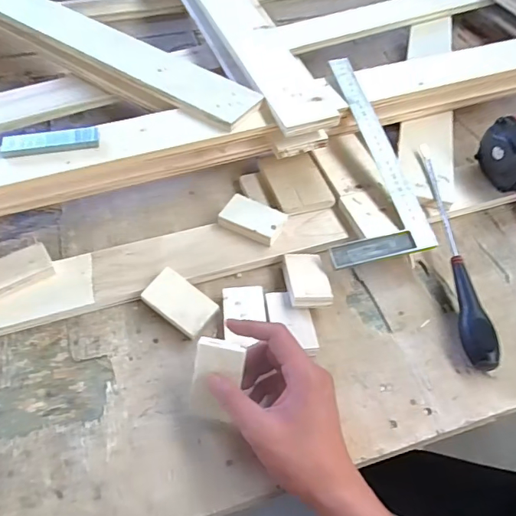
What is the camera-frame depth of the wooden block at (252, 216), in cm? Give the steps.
Opposite edges: (224, 207), (280, 232)
Physical size across the line of sight ~ 7.3 cm
Size in pixels = sqrt((280 - 224)**2 + (232 - 207)**2) = 61 px
Focal length ~ 480 px
Depth = focal length * physical size / size in pixels = 480 * 7.3 / 61 = 57.4 cm
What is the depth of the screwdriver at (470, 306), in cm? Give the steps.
Opposite edges: (417, 154), (490, 371)
Physical size across the line of sight ~ 26.8 cm
Size in pixels = sqrt((490 - 417)**2 + (371 - 154)**2) = 229 px
Depth = focal length * physical size / size in pixels = 480 * 26.8 / 229 = 56.2 cm
